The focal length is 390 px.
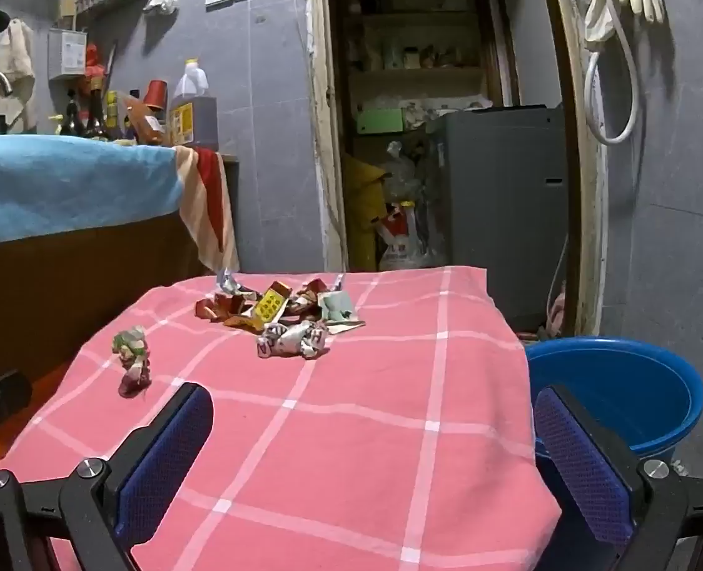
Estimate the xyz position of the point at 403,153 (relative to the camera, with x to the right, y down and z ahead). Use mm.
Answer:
(254, -657, 1833)

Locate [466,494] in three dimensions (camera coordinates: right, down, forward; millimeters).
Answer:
(66, 124, 196)

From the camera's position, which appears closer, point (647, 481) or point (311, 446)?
point (647, 481)

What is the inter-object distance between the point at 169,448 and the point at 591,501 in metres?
0.105

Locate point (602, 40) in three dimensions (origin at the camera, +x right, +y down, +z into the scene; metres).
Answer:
(0.594, -0.584, 0.631)

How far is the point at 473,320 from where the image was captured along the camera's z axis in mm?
350

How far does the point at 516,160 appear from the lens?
1202 mm

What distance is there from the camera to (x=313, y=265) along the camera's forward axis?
39.32 inches

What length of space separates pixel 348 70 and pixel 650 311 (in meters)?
1.954

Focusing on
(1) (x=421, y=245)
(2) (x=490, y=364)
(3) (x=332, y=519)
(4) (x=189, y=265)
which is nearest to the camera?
(3) (x=332, y=519)

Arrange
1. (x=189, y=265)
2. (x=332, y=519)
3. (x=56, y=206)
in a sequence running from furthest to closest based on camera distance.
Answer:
(x=189, y=265)
(x=56, y=206)
(x=332, y=519)

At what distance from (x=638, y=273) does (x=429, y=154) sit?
39.09 inches

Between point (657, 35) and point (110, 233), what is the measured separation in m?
1.172

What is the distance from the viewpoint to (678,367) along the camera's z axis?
0.331m

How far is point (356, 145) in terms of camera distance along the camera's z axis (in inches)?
79.58

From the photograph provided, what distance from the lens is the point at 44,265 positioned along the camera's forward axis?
13.14 inches

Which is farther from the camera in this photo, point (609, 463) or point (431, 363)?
point (431, 363)

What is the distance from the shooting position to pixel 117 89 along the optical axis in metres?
0.903

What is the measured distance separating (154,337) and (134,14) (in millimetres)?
1099

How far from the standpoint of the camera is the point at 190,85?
2.495ft

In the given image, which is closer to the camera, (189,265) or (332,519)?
(332,519)

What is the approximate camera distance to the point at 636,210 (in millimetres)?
821

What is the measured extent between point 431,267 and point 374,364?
1568 millimetres
